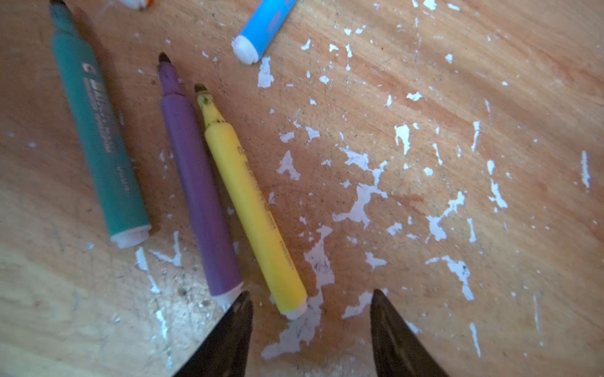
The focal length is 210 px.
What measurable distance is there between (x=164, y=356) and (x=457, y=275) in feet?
0.557

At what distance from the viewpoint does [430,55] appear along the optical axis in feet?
0.509

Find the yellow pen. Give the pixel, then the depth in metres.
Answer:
(252, 209), 0.106 metres

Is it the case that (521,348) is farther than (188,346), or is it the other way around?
(521,348)

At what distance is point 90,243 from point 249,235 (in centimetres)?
7.6

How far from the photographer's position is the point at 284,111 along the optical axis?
0.424 feet

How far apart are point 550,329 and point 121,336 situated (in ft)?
0.841

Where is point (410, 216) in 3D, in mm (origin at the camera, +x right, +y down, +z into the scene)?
(66, 21, 135)

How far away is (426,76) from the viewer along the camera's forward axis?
15.2 centimetres

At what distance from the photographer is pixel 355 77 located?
14.1cm

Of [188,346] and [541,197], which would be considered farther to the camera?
[541,197]

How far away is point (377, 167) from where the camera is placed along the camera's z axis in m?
0.136

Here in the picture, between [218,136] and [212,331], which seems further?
[218,136]

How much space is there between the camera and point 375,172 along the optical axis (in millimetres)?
135

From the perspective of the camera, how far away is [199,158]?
107 mm

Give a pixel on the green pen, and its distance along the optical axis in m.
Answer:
[97,137], 0.097 m

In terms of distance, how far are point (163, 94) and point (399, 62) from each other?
0.152m

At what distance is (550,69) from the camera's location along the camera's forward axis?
0.579ft

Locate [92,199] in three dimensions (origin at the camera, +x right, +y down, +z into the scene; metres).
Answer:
(-0.106, 0.009, 0.105)

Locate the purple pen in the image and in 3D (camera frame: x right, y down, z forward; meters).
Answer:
[196, 182], at (-0.054, 0.001, 0.104)
